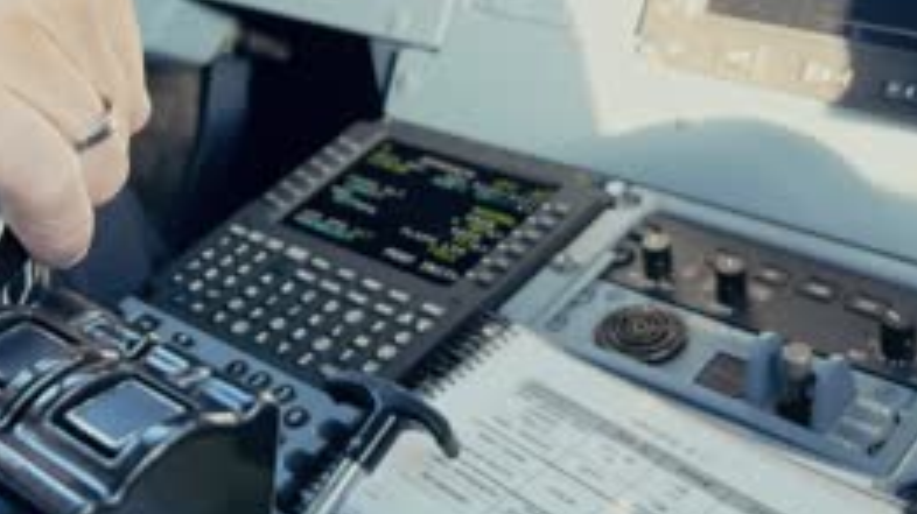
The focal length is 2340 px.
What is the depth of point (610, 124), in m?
0.857
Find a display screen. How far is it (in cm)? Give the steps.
Position in the image: (421, 211)
Edges: (295, 211), (533, 211)
Apparent size = 533 − 295 = 238 px
Real size ≈ 8.7 cm
Depth = focal length × real size ÷ apparent size = 2340 × 8.7 ÷ 238 = 85.5 cm
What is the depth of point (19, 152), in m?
0.565
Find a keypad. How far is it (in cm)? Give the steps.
Position in the image: (302, 305)
Edges: (173, 274), (432, 340)
Apparent size = √((432 − 173)² + (340 − 274)²) = 267 px
Real size ≈ 9.3 cm
Depth = focal length × real size ÷ apparent size = 2340 × 9.3 ÷ 267 = 81.5 cm
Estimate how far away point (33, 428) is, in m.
0.514
